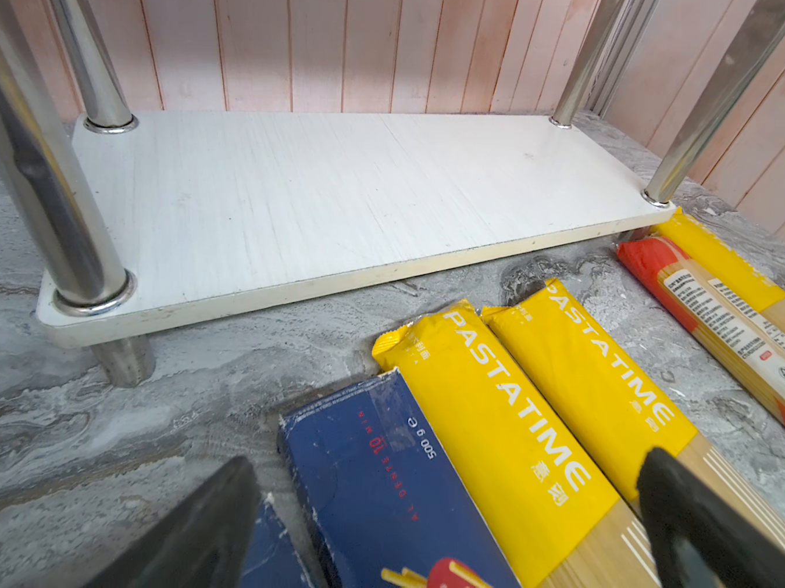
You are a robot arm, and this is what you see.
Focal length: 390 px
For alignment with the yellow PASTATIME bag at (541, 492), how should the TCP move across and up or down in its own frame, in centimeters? 5.1 centimeters to the right; 11.4 centimeters down.
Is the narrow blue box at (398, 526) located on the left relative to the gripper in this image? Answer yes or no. Yes.
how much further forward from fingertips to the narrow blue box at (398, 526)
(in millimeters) 42 millimeters.
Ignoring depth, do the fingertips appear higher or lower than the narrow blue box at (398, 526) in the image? Higher.
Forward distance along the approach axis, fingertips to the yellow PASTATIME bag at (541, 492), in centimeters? 7.0 centimeters.
